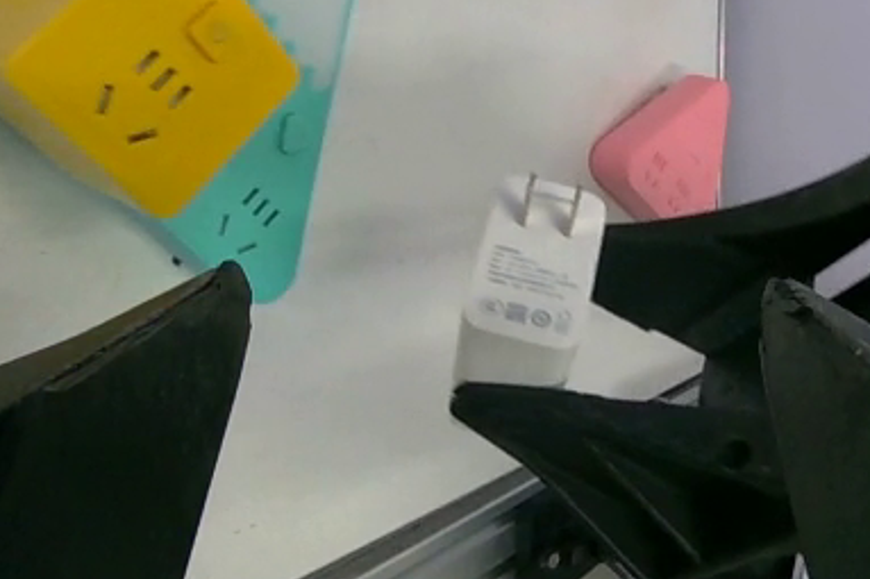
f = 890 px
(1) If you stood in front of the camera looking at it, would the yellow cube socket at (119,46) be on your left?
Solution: No.
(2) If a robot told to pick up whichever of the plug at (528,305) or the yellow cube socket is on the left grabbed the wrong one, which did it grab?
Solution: The plug.
